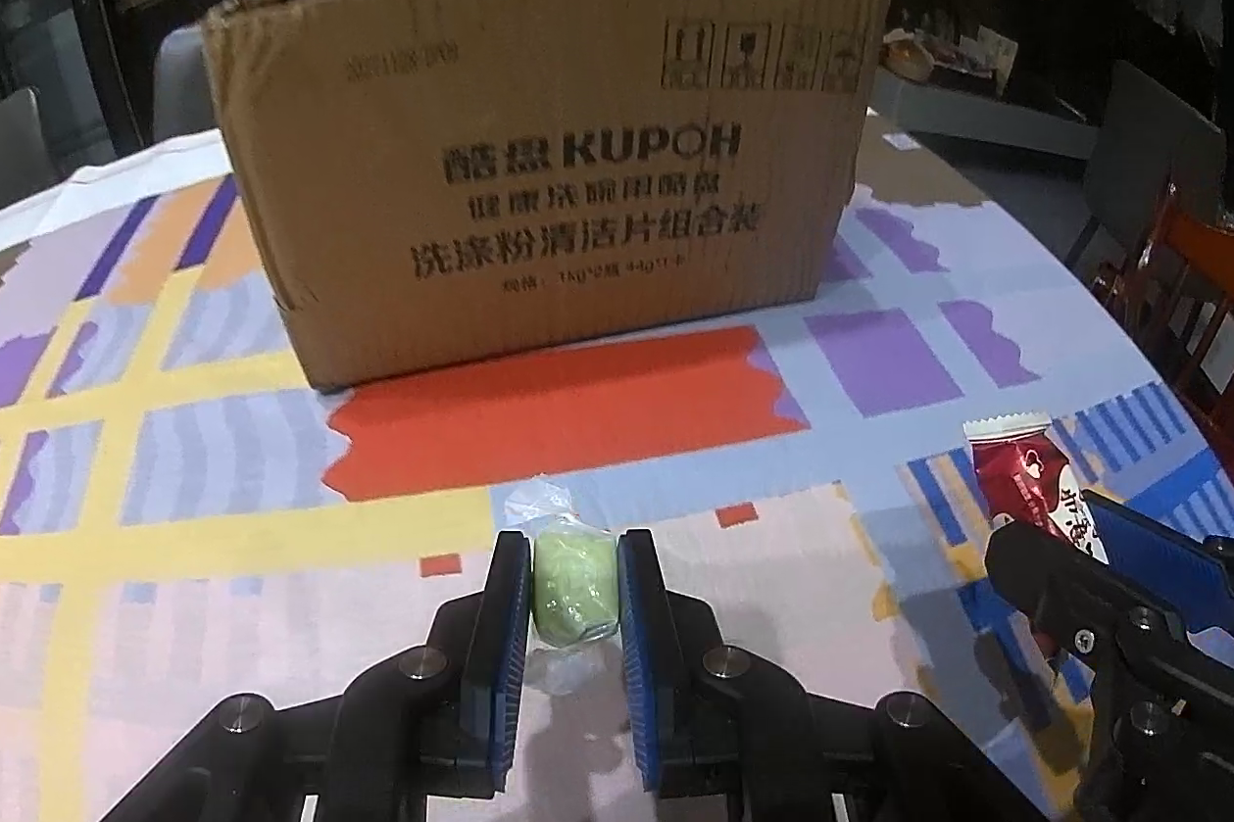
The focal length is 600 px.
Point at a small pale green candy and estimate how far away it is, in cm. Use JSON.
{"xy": [576, 563], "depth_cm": 12.3}
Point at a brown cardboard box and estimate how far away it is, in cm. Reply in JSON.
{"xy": [506, 148], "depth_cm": 17.8}
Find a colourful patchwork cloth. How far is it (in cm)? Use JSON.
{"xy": [91, 515], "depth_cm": 19.2}
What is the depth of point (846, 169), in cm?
21.9
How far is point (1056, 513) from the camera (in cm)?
10.4
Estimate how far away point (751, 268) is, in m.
0.247
